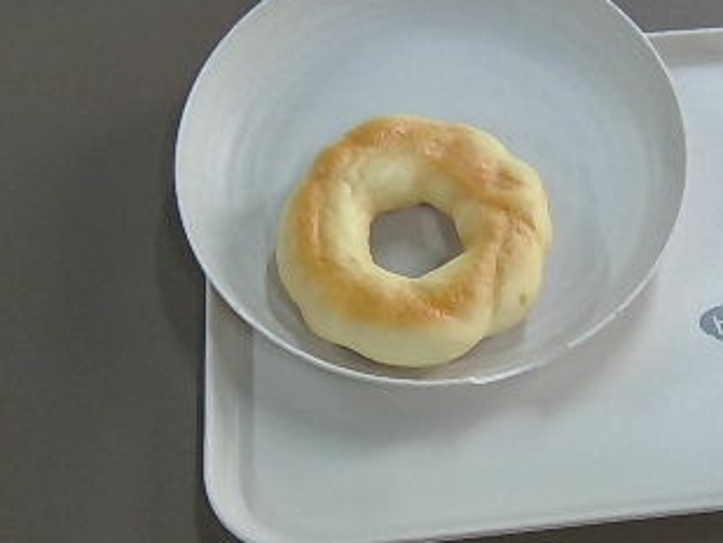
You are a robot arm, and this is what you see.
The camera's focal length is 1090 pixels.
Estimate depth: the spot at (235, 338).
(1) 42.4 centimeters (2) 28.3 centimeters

1

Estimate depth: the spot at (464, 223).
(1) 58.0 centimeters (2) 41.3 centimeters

2

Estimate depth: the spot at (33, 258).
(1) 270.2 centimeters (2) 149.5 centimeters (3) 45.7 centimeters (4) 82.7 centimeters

3

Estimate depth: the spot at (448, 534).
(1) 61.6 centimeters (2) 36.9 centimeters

2

